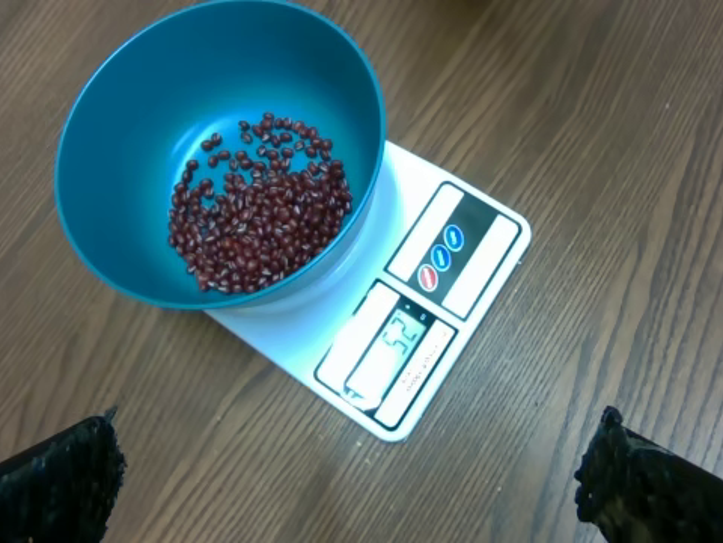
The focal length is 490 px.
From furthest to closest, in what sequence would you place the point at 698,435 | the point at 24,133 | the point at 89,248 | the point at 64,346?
the point at 24,133 > the point at 64,346 > the point at 698,435 > the point at 89,248

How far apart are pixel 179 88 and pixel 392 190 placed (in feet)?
0.456

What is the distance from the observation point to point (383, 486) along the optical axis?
0.271 m

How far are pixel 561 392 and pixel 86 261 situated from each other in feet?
0.826

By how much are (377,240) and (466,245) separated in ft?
0.171

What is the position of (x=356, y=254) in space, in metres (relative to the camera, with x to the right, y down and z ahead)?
(-0.003, -0.010, 0.288)

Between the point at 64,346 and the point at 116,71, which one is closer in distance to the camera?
the point at 116,71

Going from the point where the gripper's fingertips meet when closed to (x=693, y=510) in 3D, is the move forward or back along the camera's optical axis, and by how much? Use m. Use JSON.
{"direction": "back", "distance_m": 0.027}

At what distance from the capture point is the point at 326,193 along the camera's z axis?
0.895 feet

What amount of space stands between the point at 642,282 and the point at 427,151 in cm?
15.4

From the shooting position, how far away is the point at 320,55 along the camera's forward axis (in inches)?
10.26

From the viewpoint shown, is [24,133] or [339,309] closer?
[339,309]

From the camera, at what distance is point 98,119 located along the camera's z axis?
0.261 meters

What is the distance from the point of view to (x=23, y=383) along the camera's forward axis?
1.059 ft

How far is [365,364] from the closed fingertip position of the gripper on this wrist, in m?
0.180

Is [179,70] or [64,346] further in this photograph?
[64,346]

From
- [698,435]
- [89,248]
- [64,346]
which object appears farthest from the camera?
[64,346]

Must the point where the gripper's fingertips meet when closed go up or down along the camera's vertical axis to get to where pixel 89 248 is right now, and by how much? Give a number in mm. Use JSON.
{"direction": "up", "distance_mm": 45}

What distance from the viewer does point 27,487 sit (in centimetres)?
7.1

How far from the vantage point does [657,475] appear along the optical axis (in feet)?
0.249

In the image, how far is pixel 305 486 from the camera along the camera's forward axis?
0.907ft

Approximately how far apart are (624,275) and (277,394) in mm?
217

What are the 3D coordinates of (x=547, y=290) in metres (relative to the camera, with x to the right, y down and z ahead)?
(0.110, 0.011, 0.289)

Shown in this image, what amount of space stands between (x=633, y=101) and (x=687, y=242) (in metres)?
0.099

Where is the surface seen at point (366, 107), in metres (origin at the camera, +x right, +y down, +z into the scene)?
(0.002, -0.081, 0.243)

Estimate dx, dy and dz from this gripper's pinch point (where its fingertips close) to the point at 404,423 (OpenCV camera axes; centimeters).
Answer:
(2.4, 4.8, 17.0)

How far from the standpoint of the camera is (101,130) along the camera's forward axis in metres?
0.263
